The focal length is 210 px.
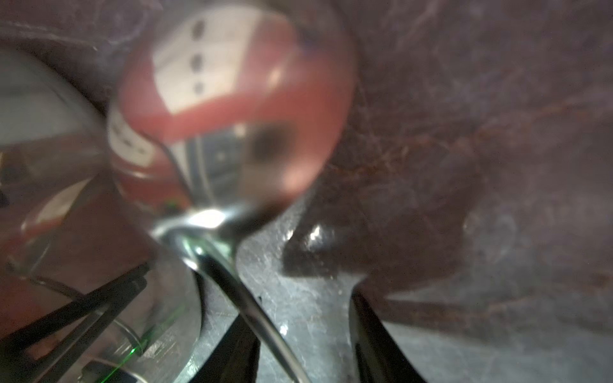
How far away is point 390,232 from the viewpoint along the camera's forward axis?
0.256 ft

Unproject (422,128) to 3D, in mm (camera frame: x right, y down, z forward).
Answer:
(35, -16, 63)

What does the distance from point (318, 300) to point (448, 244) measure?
0.200 feet

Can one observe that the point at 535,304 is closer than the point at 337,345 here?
Yes

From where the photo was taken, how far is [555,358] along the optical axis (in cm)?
7.2

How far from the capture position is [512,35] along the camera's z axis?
5.0 centimetres

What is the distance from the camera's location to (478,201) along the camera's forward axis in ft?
0.211

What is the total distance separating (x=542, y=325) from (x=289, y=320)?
10.0 centimetres

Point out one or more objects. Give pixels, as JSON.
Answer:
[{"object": "blurred spoon", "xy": [229, 115]}]

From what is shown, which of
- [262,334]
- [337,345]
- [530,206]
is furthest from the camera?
[337,345]

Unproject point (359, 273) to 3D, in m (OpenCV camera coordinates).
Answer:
(0.023, 0.033, 0.089)

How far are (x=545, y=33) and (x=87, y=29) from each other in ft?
0.530

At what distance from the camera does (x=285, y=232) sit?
0.313ft

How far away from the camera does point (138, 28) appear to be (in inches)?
3.37

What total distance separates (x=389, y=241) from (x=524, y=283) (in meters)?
0.041

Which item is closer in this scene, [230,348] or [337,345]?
[230,348]

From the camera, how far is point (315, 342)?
11.5 cm

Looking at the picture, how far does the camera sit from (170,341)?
0.112 metres
